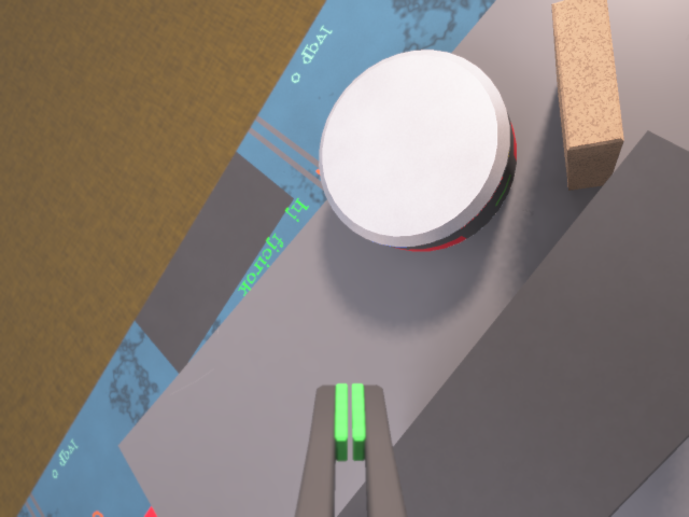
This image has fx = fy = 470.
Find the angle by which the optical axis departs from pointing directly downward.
26°

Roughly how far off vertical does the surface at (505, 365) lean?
90°

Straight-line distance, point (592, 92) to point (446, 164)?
6 cm

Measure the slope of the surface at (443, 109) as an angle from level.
0°

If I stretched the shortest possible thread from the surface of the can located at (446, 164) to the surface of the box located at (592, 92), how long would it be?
2 cm

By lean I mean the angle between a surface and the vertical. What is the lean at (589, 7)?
90°

